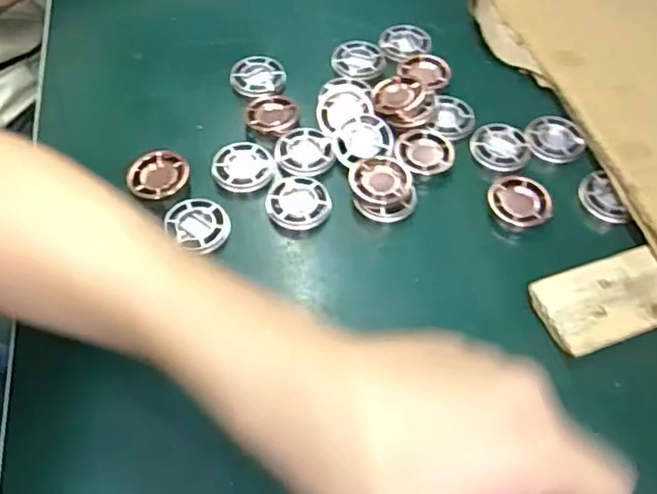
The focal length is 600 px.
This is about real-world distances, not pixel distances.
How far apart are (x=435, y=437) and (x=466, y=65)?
0.37 metres

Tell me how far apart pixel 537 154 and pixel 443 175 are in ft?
0.22

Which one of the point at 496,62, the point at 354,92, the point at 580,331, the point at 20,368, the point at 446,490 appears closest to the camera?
the point at 446,490

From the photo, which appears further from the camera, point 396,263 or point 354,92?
point 354,92

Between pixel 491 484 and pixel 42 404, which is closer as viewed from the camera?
pixel 491 484

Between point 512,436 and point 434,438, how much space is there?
2.4 centimetres

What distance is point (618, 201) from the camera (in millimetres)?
390

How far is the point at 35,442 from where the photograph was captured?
298mm

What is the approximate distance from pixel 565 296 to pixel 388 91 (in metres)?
0.19

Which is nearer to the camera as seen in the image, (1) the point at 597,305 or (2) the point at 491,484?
(2) the point at 491,484

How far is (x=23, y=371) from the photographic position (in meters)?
0.30

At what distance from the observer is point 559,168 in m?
0.42

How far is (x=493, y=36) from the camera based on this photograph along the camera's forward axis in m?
0.48

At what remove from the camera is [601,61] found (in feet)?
1.50

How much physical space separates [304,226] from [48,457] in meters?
0.19

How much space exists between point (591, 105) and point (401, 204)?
0.548 feet

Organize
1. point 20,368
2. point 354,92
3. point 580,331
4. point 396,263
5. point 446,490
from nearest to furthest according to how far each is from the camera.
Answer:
point 446,490, point 20,368, point 580,331, point 396,263, point 354,92

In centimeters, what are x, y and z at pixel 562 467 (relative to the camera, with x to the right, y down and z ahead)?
(7.5, 7.0, 19.2)

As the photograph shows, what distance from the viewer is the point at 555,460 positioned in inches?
7.52

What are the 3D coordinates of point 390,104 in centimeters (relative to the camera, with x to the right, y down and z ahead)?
(4.4, -10.0, 42.3)

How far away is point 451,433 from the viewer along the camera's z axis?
192 millimetres

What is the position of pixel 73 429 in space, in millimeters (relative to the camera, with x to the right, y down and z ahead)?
(-130, 93, 306)

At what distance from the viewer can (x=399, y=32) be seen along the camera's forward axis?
482 millimetres
